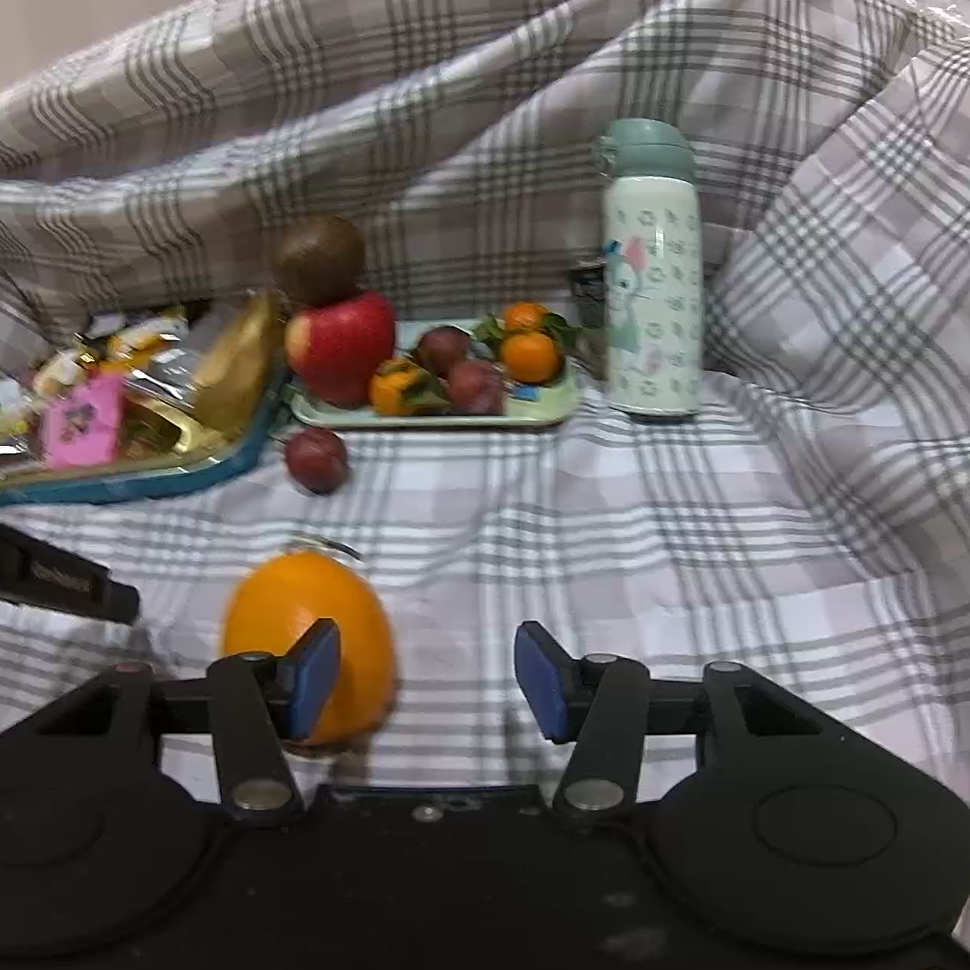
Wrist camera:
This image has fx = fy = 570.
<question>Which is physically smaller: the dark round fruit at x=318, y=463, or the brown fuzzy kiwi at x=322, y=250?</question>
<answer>dark round fruit</answer>
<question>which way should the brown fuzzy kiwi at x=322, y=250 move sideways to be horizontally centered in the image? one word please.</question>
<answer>right</answer>
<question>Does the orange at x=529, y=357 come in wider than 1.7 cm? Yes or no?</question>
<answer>yes</answer>
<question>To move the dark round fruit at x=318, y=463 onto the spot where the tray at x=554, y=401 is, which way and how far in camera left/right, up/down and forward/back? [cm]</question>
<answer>14.3 right; 4.4 up; 5.0 forward</answer>
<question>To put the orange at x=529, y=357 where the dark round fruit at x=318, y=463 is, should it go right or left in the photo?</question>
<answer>left</answer>
